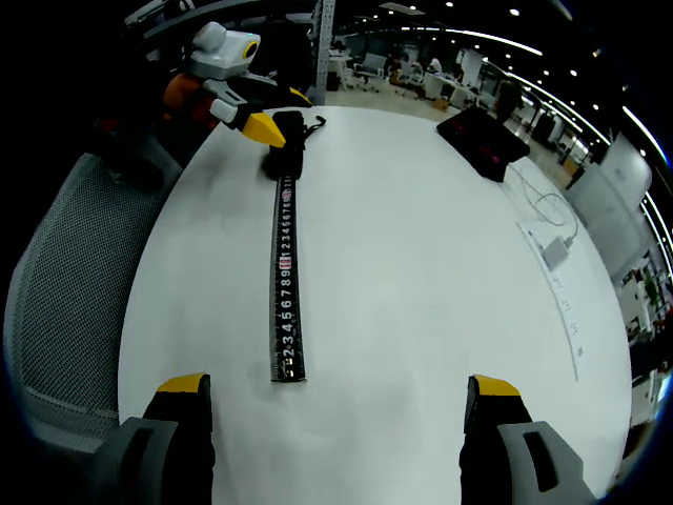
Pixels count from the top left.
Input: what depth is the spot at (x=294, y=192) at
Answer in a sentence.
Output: The estimated depth of the spot at (x=294, y=192) from the camera is 25.0 centimetres.
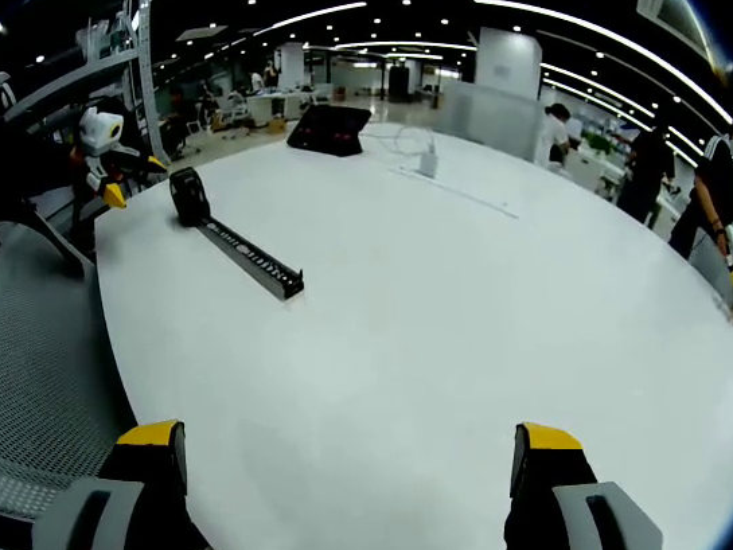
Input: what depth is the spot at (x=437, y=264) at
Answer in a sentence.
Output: The estimated depth of the spot at (x=437, y=264) from the camera is 32.4 centimetres.
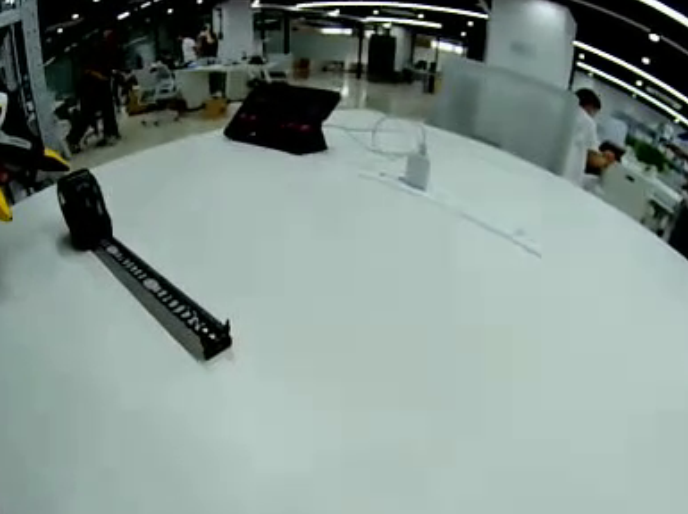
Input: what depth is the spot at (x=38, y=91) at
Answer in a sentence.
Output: The estimated depth of the spot at (x=38, y=91) from the camera is 79.5 centimetres.
